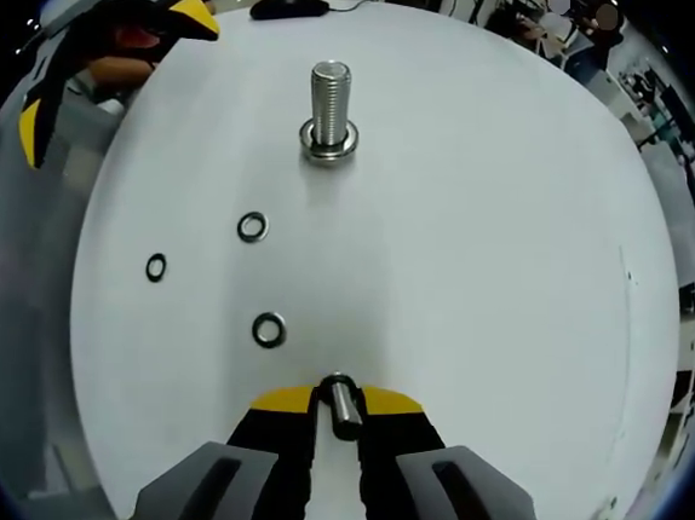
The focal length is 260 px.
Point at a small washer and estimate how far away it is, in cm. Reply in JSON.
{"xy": [266, 318], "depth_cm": 13.3}
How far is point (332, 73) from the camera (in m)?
0.089
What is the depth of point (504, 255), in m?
0.139
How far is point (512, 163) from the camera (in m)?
0.155
